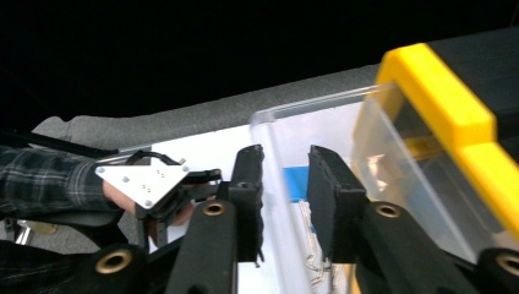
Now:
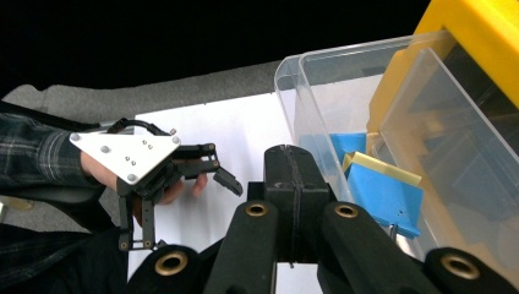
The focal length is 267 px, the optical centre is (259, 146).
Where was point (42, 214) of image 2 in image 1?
[64, 238]
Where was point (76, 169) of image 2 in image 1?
[99, 195]
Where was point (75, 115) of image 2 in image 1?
[96, 142]
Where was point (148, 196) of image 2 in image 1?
[162, 218]
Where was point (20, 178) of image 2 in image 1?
[51, 205]
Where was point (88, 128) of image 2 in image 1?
[108, 154]
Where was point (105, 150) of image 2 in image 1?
[125, 179]
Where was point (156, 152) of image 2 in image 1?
[168, 180]
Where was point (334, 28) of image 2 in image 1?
[338, 51]
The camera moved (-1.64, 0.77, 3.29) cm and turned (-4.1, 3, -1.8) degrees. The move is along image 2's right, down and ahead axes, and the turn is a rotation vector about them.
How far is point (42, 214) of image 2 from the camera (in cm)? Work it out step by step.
In image 1: (64, 238)
Lens distortion: small
With the camera's turn undone = (64, 238) rotated by (4.1, -3, 1.8) degrees = (44, 214)
Disparity in x = 44 − 42 = 2 px, too small to triangulate
Estimated depth ≈ 105.2 cm
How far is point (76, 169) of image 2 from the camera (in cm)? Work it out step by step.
In image 1: (99, 195)
Lens distortion: small
With the camera's turn undone = (99, 195) rotated by (4.1, -3, 1.8) degrees = (80, 171)
Disparity in x = 80 − 76 = 4 px, too small to triangulate
Estimated depth ≈ 34.3 cm
